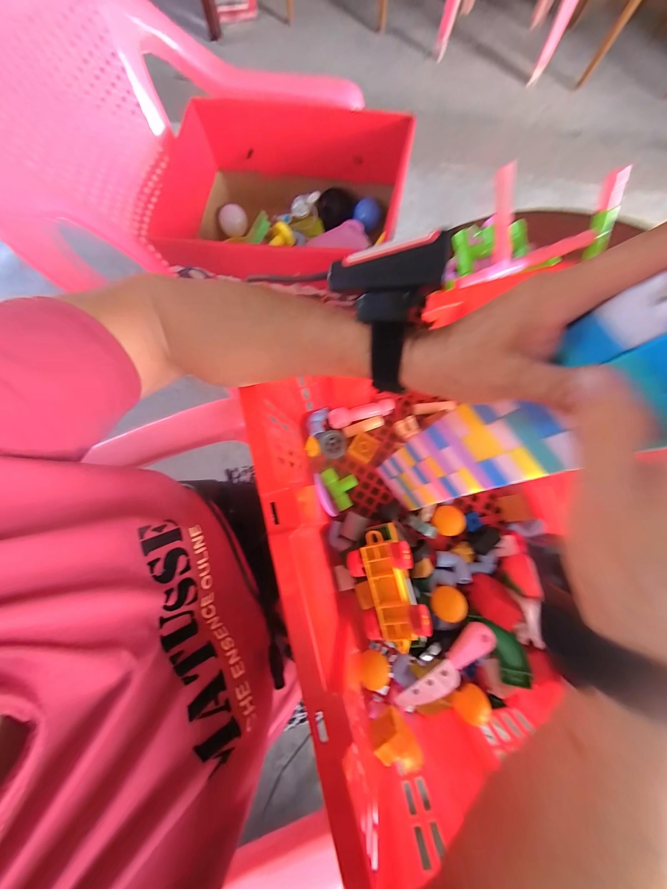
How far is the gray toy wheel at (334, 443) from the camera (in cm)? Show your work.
Edges: (332, 429), (332, 460)
Physical size ≈ 4.3 cm
Size in the image = 460 - 429 = 31 px
Focal length ≈ 280 px
Distance from the camera = focal length × physical size / size in the image = 280 × 4.3 / 31 = 38.8 cm
